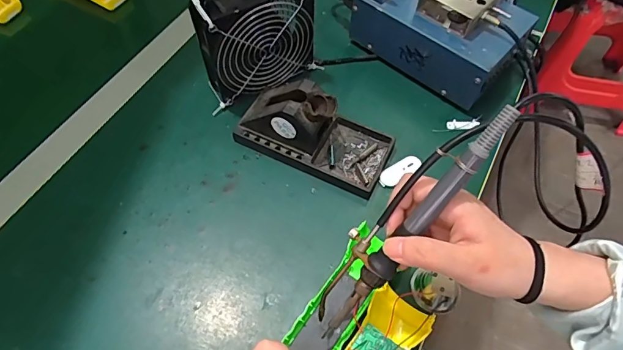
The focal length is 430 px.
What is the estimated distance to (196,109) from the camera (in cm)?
48.6

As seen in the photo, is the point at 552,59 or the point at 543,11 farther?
the point at 552,59

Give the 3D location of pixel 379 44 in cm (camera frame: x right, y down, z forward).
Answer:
(8.1, -15.5, 50.7)

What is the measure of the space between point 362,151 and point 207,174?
16.4 cm

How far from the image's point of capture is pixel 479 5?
1.436ft

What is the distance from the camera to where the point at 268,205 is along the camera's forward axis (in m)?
0.430

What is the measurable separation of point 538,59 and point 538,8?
21.3 centimetres

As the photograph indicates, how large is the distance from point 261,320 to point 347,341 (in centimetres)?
7.9

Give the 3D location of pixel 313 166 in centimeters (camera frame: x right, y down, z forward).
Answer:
(0.2, -0.9, 43.6)

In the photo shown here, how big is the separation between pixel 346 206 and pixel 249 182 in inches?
4.04

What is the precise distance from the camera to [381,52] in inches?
20.21

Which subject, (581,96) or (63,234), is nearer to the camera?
(63,234)

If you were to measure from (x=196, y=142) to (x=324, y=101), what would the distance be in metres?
0.152

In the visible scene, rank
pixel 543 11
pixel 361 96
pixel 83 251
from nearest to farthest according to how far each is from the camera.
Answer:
pixel 83 251 < pixel 361 96 < pixel 543 11

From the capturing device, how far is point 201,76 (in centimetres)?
50.1

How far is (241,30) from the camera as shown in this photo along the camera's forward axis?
0.419m

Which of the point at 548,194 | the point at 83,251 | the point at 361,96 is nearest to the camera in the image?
the point at 83,251

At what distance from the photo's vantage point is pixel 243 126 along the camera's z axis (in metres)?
0.454

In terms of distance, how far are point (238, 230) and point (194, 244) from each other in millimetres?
43

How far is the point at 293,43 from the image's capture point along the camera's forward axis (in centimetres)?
46.3

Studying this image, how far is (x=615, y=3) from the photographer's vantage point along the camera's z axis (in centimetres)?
110.0

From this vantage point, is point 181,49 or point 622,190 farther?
point 622,190

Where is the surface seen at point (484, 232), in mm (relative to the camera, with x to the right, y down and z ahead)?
(109, 36, 266)
